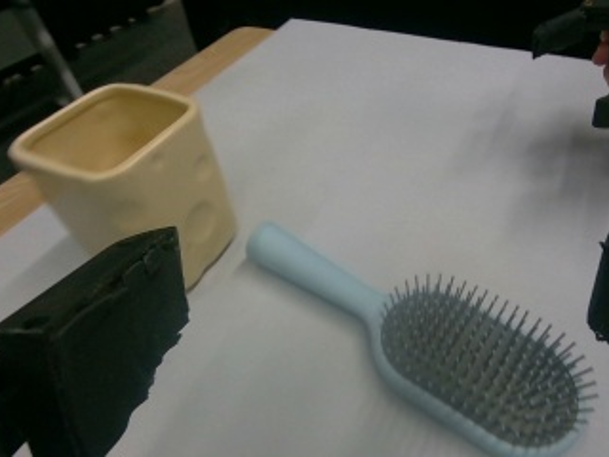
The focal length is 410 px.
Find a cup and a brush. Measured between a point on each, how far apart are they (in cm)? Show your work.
Cup: at (124, 172), depth ~ 20.5 cm
Brush: at (476, 372), depth ~ 21.1 cm
Offset across the image ~ 20.5 cm
Depth offset = 21.1 - 20.5 = 0.6 cm
Total distance = sqrt(offset across the image**2 + depth offset**2) = sqrt(20.5**2 + 0.6**2) = 20.5 cm
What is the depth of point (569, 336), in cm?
25.4
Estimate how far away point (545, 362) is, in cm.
21.5
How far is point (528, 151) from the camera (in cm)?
37.3
